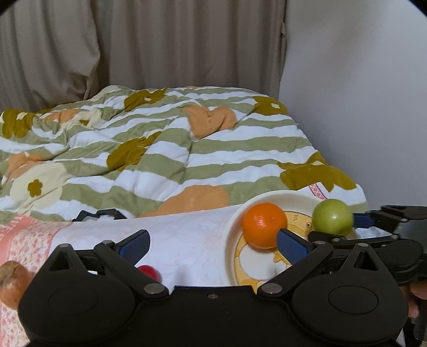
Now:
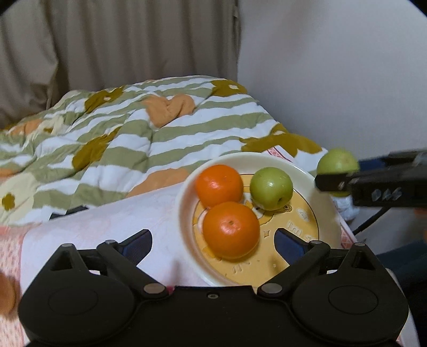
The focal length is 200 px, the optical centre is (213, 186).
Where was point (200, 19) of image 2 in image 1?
[247, 31]
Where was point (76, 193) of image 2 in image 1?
[108, 194]
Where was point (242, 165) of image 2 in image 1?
[286, 203]
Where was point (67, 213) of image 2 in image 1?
[98, 213]
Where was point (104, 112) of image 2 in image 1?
[143, 113]
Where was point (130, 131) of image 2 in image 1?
[170, 139]
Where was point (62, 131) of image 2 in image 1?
[98, 125]
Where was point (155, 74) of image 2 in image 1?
[197, 81]
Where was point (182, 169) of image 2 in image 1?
[219, 187]
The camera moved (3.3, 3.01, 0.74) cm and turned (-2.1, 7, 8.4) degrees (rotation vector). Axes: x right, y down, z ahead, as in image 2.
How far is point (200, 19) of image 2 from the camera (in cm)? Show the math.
Match in image 1: (247, 31)
Lens distortion: too large to triangulate
Depth by eye ≈ 90.8 cm
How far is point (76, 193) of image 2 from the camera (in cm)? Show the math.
Match in image 1: (108, 194)
Lens distortion: too large to triangulate
Depth by eye ≈ 42.6 cm
